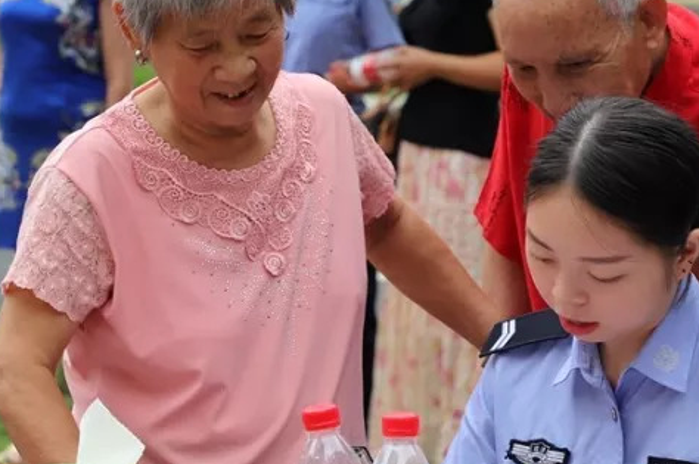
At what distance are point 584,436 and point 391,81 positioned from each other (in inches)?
127

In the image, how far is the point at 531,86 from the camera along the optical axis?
10.1 feet

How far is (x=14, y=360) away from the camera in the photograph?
2.78 meters

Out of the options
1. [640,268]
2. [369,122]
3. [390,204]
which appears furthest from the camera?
[369,122]

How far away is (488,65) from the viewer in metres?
5.77

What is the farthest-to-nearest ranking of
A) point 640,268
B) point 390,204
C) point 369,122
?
point 369,122, point 390,204, point 640,268

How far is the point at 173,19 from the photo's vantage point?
8.90 feet

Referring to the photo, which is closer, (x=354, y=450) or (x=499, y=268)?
(x=354, y=450)

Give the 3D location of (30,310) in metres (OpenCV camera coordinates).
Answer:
(-0.39, 0.10, 2.79)

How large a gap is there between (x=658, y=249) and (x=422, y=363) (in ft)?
10.6

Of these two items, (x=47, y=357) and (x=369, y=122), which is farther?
(x=369, y=122)

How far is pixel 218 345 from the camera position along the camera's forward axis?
9.35 ft

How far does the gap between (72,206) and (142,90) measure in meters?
0.23

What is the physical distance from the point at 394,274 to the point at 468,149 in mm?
2631

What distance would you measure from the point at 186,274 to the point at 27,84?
3920mm

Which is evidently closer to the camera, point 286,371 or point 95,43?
point 286,371

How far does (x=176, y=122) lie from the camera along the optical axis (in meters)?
2.88

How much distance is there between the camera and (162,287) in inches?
112

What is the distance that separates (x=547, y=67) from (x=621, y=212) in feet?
1.66

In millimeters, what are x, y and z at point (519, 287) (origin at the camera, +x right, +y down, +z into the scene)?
(268, 88, 3499)

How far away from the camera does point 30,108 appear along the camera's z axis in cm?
668

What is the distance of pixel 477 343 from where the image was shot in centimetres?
327

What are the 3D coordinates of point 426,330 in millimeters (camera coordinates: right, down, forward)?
(201, 257, 5798)
